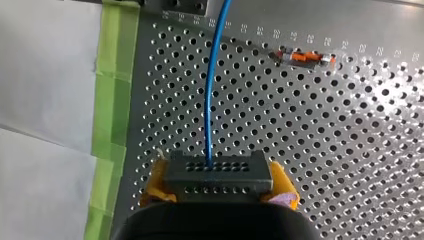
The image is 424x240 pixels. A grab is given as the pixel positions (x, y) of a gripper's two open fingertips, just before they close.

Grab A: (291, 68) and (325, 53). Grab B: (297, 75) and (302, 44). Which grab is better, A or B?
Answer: B

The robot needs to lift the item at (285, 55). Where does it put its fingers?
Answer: [[295, 80], [305, 38]]

